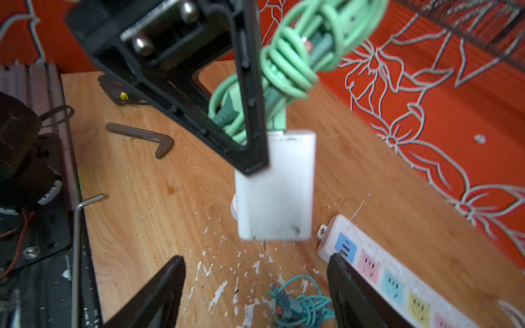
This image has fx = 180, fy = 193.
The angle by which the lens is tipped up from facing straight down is 39 degrees.
